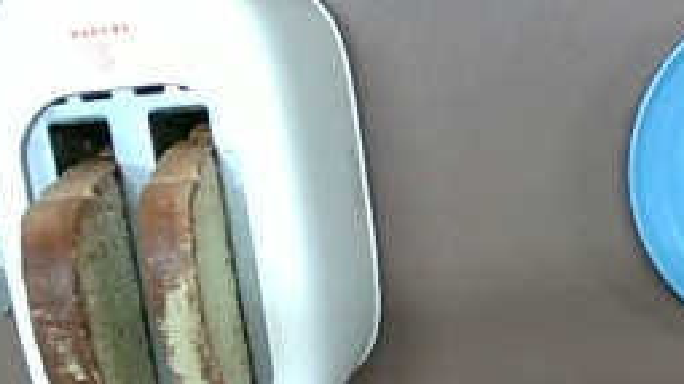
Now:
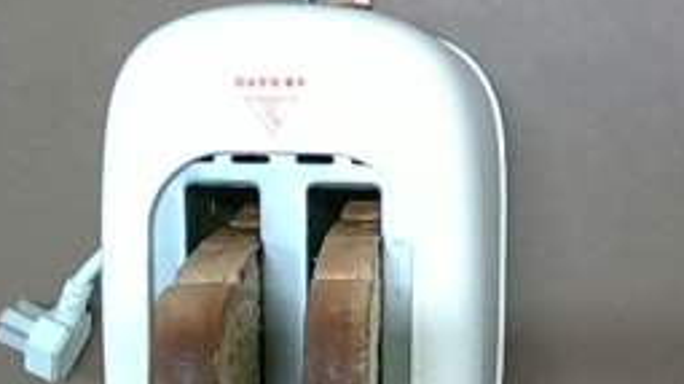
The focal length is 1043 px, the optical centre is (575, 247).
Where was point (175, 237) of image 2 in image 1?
[46, 169]
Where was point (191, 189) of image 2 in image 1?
[54, 128]
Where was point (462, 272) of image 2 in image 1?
[287, 168]
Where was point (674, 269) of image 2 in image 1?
[517, 154]
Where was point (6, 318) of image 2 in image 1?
out of view
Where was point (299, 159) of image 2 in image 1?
[136, 92]
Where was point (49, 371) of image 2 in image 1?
out of view
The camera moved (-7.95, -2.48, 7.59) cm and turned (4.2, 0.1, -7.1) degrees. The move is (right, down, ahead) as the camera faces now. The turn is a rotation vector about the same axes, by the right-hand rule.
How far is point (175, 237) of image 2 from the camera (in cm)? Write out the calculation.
Match in image 1: (46, 169)
Lens distortion: small
Corrected for the turn = (46, 169) rotated by (-4.2, -0.1, 7.1) degrees = (55, 181)
Parallax in x = 55 - 175 = -120 px
Pixels from centre = 55 - 575 = -520 px
Depth = (focal length * move right - pixels from centre * move ahead) / parallax = (1043 * (-7.95) - (-520) * 7.59) / (-120) = (-8291.85 - (-3946.8)) / (-120) = -4345.05 / (-120) = 36.2 cm
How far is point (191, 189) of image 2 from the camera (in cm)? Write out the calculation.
Match in image 1: (54, 128)
Lens distortion: small
Corrected for the turn = (54, 128) rotated by (-4.2, -0.1, 7.1) degrees = (70, 142)
Parallax in x = 70 - 191 = -121 px
Pixels from centre = 70 - 575 = -505 px
Depth = (focal length * move right - pixels from centre * move ahead) / parallax = (1043 * (-7.95) - (-505) * 7.59) / (-121) = (-8291.85 - (-3832.95)) / (-121) = -4458.9 / (-121) = 36.9 cm
